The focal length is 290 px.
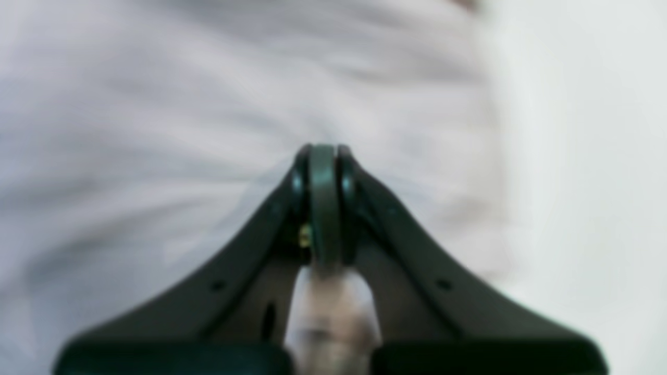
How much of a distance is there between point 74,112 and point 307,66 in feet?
0.29

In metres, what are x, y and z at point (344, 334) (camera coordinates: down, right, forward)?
(0.061, 0.004, 0.118)

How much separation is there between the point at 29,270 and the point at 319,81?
129 millimetres

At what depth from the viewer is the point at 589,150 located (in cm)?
13.0

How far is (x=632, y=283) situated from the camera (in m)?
0.14

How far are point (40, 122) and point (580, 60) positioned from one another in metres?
0.22

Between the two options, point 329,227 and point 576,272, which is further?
point 576,272

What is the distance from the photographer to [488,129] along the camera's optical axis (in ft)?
0.41

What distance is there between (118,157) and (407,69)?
11.9 cm

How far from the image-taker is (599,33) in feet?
0.42

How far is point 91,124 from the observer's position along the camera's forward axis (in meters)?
0.10

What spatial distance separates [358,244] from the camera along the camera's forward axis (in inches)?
3.81

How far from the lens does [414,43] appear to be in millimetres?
121

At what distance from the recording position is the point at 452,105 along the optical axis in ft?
0.41

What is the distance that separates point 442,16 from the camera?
12.2cm

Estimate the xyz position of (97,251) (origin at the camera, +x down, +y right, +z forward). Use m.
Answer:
(0.024, -0.088, 0.105)

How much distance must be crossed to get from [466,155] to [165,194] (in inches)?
4.86

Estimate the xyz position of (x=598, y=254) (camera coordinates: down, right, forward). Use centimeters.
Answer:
(3.2, 12.4, 13.3)

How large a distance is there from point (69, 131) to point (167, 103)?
0.04m
